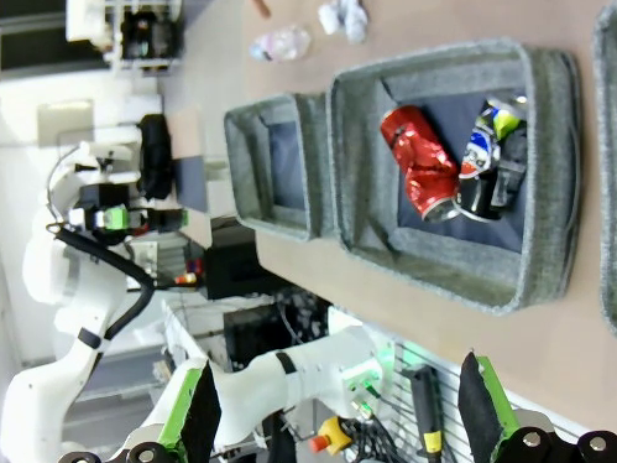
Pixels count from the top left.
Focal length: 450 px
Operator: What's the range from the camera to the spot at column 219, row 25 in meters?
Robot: 3.62
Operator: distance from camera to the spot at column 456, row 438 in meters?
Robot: 0.71
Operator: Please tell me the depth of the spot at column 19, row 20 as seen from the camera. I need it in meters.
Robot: 4.62
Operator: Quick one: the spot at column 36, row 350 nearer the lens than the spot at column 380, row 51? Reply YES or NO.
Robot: NO
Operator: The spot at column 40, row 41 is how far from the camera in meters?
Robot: 4.86
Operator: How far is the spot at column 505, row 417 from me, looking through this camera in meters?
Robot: 0.11
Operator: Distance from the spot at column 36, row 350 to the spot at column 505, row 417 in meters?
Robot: 6.68
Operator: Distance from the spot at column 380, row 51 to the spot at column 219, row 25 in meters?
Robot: 3.54
